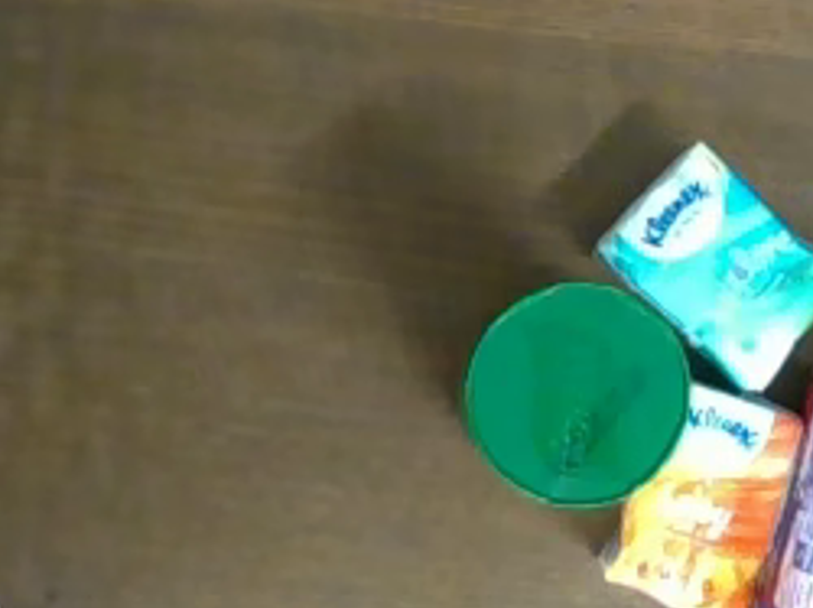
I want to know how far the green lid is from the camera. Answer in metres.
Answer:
approx. 0.310 m
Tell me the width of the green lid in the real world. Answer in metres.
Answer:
approx. 0.064 m
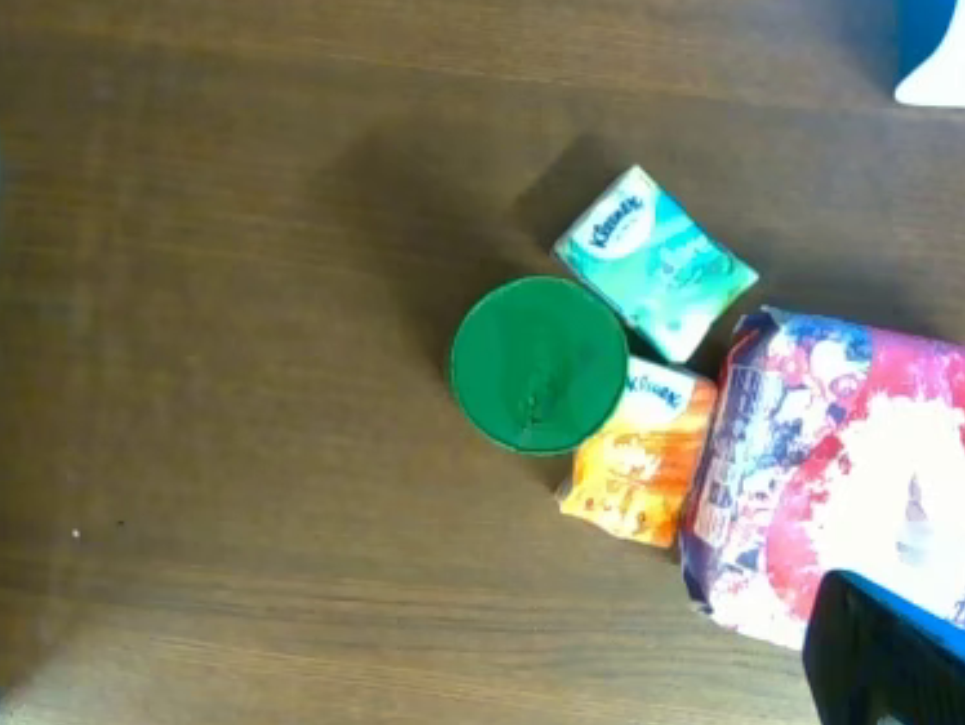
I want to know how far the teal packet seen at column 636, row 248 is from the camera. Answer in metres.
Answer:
approx. 0.360 m
